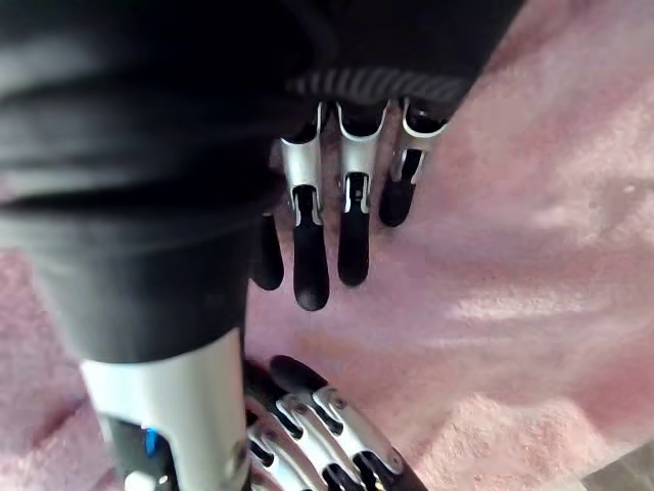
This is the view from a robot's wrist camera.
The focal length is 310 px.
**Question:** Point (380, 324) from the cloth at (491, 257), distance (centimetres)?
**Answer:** Roughly 7.7 cm in a straight line.

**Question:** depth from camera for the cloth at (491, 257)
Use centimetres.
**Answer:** Approximately 18.4 cm.

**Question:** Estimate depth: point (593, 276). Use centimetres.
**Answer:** 19.3 cm or so.

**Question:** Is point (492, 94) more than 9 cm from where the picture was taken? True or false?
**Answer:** true

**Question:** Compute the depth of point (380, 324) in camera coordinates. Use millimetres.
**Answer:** 181 mm, roughly.

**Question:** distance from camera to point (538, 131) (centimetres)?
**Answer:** 17.3 cm, roughly.

